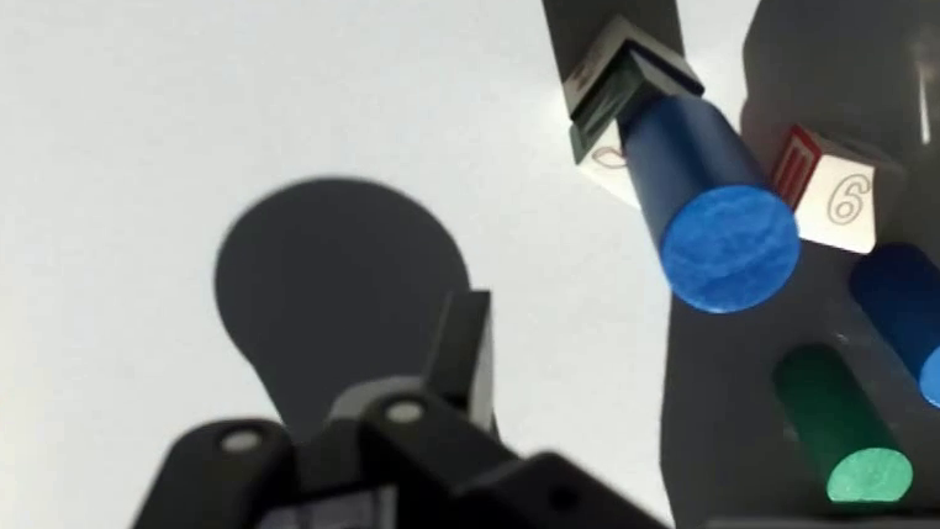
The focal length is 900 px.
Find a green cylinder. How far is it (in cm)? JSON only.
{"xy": [843, 424], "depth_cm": 30.5}
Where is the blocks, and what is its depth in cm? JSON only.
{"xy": [613, 94], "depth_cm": 24.8}
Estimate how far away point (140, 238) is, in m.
0.304
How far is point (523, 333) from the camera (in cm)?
33.2
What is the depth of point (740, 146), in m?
0.206
